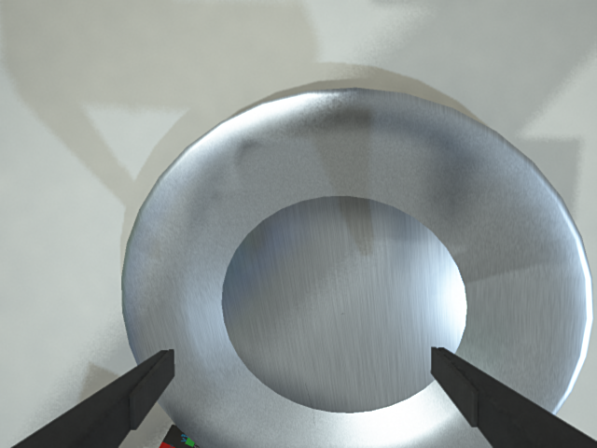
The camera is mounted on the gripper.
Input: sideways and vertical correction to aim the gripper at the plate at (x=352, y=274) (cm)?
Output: 2.8 right, then 2.5 up
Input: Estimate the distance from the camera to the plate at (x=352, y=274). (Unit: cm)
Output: 19.7
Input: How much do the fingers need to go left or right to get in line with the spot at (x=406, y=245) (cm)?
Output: 5.5 right
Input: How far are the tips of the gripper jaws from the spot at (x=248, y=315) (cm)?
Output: 7.2
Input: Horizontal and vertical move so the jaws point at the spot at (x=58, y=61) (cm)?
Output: 12.8 left, then 13.9 up
